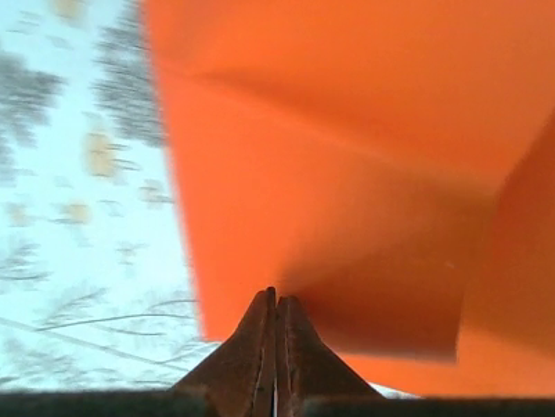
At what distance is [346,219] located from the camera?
0.144m

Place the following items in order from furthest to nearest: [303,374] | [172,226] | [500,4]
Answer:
[172,226] → [500,4] → [303,374]

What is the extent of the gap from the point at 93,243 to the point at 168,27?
0.297ft

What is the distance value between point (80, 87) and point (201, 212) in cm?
7.6

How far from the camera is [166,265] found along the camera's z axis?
0.210 m

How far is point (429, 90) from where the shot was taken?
0.452 ft

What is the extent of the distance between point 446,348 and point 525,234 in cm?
3.9

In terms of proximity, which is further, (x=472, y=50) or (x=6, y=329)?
(x=6, y=329)

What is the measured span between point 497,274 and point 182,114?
0.357ft

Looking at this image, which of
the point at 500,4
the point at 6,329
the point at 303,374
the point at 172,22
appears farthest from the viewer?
the point at 6,329

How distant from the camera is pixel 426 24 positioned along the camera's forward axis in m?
0.138

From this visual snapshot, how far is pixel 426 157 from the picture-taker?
0.447 ft

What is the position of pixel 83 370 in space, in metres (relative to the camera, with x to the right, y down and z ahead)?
(-0.084, 0.070, 0.234)

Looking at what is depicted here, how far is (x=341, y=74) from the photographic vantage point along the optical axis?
0.467 feet

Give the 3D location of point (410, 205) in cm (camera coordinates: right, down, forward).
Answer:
(3.4, -0.1, 13.9)

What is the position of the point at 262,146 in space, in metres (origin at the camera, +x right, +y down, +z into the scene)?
(-0.004, -0.017, 0.149)

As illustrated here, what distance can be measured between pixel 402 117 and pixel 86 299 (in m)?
0.154

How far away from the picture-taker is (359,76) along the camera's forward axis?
0.463 ft

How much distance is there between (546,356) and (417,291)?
0.050 metres

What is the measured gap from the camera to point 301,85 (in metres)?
0.145

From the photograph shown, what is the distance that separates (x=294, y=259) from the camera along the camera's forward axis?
5.98 inches

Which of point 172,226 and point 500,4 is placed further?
point 172,226

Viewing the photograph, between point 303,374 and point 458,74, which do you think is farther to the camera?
point 458,74
